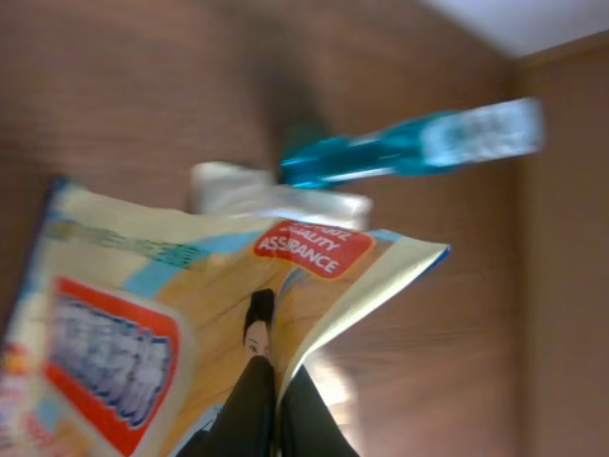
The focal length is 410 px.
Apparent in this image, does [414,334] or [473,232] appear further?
[473,232]

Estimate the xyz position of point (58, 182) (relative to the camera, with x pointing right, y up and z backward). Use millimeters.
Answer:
(-144, 27, -230)

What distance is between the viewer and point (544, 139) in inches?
26.34

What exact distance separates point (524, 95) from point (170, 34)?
2.008 feet

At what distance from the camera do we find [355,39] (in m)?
0.414

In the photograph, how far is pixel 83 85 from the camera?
240mm

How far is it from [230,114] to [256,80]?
4.1 cm

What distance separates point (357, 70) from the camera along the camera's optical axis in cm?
41.4

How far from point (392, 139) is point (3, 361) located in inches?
10.38

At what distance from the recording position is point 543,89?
671mm

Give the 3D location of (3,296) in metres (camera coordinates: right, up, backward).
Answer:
(-0.163, -0.037, -0.210)

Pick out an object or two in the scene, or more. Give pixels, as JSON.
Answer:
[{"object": "yellow snack packet", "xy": [164, 343]}]

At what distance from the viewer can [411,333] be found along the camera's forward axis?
463 mm

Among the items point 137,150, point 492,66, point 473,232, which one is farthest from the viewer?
point 492,66

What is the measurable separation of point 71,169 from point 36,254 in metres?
0.053

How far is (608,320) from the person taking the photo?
616 mm

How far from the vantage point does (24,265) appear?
0.713 ft

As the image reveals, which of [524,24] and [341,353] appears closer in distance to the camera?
[341,353]
